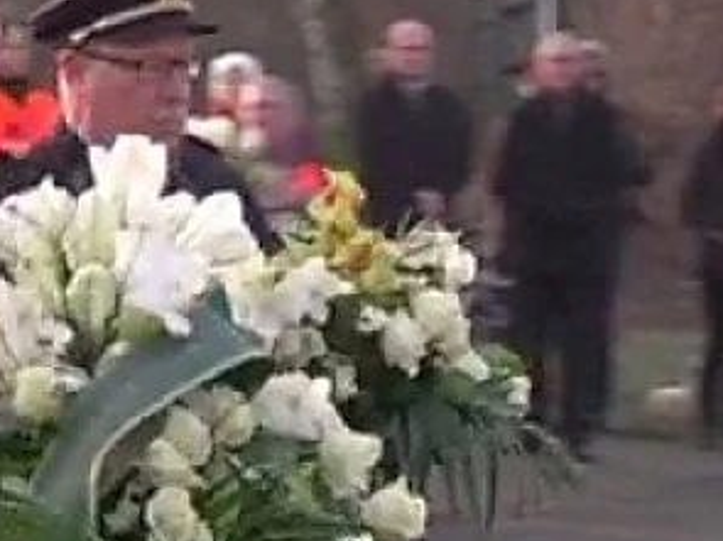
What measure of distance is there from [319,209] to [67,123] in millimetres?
935

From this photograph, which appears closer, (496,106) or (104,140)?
(104,140)

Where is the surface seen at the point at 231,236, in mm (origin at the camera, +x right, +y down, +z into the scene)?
(-149, -39, 4864)

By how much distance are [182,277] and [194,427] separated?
0.77ft

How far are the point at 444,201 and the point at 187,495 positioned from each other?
13530 millimetres

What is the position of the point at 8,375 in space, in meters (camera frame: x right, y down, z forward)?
(-0.37, 0.11, 4.38)

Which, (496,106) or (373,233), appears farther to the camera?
(496,106)

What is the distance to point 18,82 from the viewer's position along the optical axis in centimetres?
991

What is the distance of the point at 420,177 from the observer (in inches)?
703

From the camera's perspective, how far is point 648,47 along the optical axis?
33311mm

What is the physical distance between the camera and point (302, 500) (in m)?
4.46

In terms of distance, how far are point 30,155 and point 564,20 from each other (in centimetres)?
1948

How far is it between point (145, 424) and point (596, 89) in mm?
13838

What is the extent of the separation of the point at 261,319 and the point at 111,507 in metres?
0.82

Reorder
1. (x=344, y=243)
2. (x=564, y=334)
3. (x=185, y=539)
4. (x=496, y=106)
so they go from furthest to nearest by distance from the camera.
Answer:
1. (x=496, y=106)
2. (x=564, y=334)
3. (x=344, y=243)
4. (x=185, y=539)

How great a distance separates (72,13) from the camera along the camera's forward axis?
6.73 metres

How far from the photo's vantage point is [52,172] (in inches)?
250

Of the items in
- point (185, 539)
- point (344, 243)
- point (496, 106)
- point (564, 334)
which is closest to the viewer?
point (185, 539)

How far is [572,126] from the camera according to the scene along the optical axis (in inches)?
701

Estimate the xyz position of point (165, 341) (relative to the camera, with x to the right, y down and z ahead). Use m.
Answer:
(-0.21, 0.08, 4.52)

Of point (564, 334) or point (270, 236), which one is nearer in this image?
point (270, 236)

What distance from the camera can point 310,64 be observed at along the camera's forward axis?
2789cm

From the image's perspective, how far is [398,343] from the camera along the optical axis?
557 centimetres
